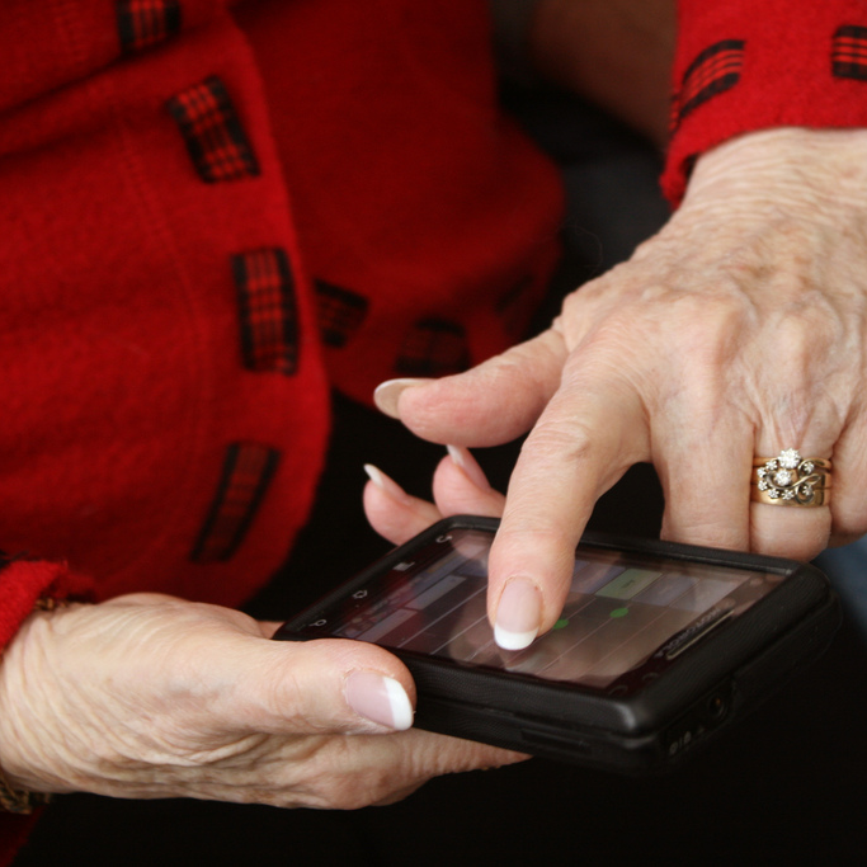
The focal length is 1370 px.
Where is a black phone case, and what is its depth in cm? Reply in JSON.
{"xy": [618, 707], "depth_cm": 26.5}
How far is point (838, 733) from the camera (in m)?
0.438
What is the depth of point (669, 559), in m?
0.323
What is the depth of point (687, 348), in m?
0.328
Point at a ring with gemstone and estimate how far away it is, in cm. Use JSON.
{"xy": [791, 480], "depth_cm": 32.9}
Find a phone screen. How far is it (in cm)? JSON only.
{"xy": [587, 627], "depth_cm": 31.0}
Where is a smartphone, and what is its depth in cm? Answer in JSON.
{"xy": [599, 653], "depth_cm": 29.5}
